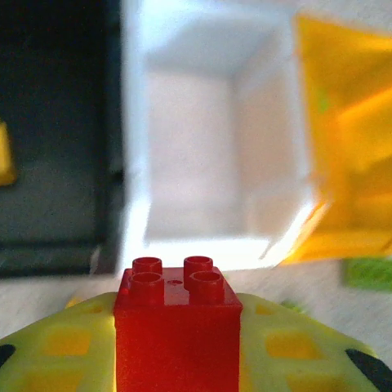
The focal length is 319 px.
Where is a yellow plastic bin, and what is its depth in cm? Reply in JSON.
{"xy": [345, 237], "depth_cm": 24.9}
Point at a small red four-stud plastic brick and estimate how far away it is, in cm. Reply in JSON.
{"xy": [175, 322], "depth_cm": 7.0}
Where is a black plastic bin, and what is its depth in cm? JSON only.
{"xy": [19, 258], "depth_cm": 18.2}
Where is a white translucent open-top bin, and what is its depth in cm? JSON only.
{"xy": [198, 245], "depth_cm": 21.2}
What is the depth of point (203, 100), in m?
0.28
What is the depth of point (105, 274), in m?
0.20
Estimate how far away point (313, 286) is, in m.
0.28
